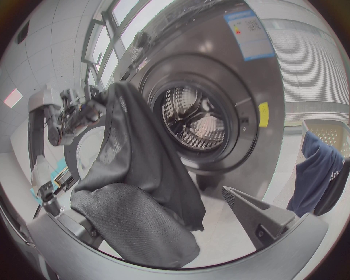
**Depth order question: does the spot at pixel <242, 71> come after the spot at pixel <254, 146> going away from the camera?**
no

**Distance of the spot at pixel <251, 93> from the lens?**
15.2 centimetres

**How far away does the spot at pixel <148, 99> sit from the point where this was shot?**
34.2 centimetres

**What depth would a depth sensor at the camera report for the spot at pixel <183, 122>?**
67.8 centimetres

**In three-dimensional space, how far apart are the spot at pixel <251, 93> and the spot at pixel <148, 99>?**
33.2 centimetres

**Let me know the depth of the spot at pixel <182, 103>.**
59.9 centimetres

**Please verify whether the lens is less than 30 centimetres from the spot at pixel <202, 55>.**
yes

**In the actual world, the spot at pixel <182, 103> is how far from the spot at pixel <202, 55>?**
44.3 centimetres

